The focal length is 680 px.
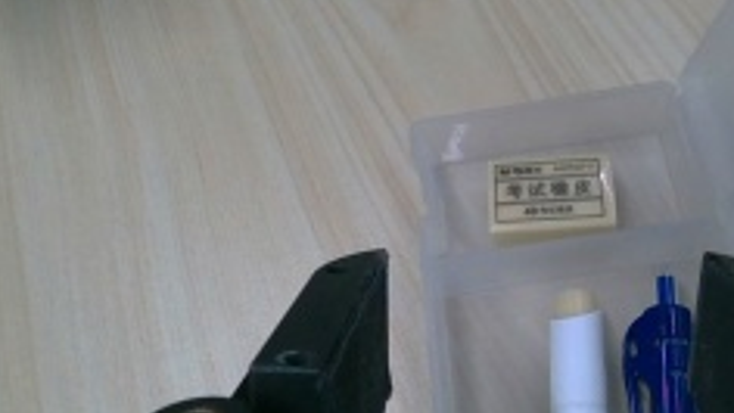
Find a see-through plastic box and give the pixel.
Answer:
(505, 265)

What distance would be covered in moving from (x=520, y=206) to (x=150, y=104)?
133 mm

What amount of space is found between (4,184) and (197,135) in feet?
0.21

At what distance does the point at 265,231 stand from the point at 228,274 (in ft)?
0.05

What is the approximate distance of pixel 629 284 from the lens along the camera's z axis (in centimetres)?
16.5

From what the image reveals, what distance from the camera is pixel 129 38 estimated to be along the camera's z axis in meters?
0.26

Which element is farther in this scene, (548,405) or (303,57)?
(303,57)

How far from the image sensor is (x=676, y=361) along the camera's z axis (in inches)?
5.58

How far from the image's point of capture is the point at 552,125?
18.4 centimetres

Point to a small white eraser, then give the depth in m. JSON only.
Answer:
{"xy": [552, 194], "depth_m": 0.169}

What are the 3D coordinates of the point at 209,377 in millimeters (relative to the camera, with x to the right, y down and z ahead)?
(-40, 45, 182)

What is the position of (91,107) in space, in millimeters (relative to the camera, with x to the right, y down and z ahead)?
(-89, -32, 243)

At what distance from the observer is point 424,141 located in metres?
0.19

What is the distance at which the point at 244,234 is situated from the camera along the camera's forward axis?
202 mm

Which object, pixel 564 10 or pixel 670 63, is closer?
pixel 670 63

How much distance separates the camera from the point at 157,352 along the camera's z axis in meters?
0.19

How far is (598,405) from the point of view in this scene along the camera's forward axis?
0.463 feet

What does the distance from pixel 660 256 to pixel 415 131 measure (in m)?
0.07

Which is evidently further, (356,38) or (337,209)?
(356,38)
